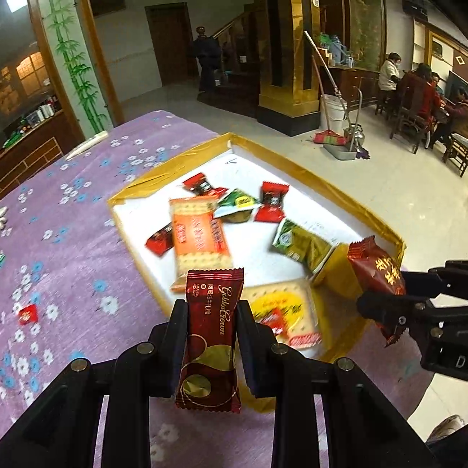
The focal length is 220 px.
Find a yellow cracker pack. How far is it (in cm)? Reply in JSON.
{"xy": [285, 313], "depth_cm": 18.2}
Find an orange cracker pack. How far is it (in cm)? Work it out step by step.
Pixel: (197, 237)
Edges: (173, 244), (227, 243)
Apparent size = sqrt((227 - 173)^2 + (244 - 243)^2) = 54 px
Actual size ≈ 5.7 cm
Depth = focal length * actual size / apparent size = 220 * 5.7 / 54 = 23.2 cm
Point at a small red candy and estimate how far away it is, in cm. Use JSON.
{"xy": [28, 314], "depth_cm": 22.5}
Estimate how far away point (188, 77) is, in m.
3.777
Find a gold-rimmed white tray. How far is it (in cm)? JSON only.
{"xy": [321, 183], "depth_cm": 24.4}
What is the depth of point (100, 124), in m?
1.080
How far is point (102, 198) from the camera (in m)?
0.360
